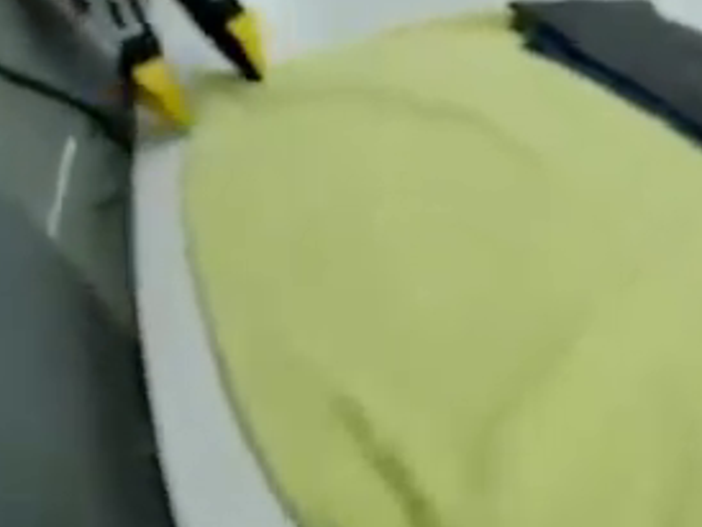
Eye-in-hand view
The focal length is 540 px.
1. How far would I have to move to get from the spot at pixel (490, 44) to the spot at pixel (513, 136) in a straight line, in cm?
Approximately 12.6 cm.
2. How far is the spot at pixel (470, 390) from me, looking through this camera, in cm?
Approximately 14.7 cm.
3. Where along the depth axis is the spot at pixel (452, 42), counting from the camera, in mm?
Approximately 340 mm.
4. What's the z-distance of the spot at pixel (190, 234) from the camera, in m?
Approximately 0.222 m.
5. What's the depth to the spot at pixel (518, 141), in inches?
Approximately 9.4 in.
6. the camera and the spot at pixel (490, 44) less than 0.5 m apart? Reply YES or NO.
YES.
